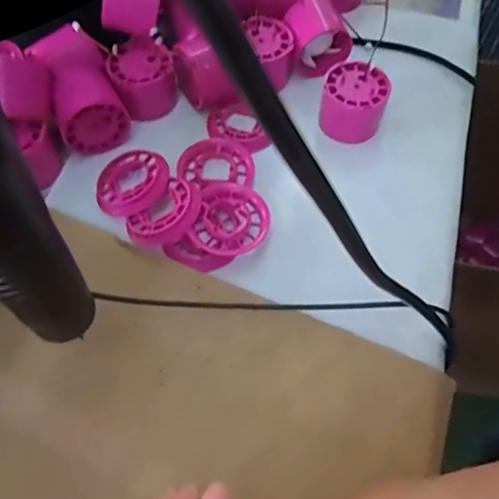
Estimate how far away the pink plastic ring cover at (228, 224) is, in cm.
34.4
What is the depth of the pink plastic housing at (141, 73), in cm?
38.6
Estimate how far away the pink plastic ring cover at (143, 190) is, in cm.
35.6
